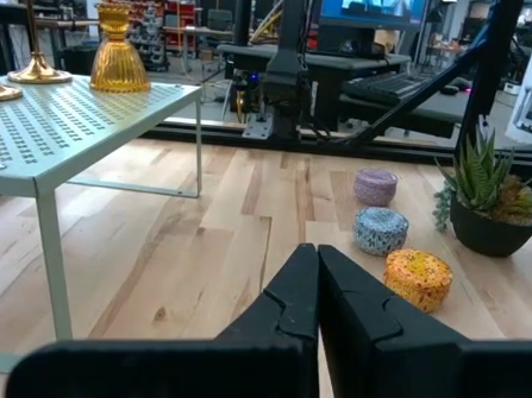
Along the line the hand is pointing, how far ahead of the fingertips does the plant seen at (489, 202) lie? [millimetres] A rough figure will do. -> Something like 319 millimeters.
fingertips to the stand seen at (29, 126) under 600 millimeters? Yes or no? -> Yes
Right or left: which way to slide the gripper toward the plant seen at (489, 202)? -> That's right.
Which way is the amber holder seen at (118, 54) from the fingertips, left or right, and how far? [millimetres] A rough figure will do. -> 200 millimeters left.
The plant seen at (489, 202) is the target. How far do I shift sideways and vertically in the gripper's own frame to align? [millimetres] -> Move 230 millimeters right and 107 millimeters down.
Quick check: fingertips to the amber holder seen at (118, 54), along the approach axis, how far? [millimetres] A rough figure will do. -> About 374 millimeters.
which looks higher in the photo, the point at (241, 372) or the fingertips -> The fingertips are higher in the photo.
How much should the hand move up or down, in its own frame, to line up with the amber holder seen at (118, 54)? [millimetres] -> It's 55 millimeters up in the gripper's frame.
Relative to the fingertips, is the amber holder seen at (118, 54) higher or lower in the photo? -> In the photo, the amber holder seen at (118, 54) appears higher than the fingertips.
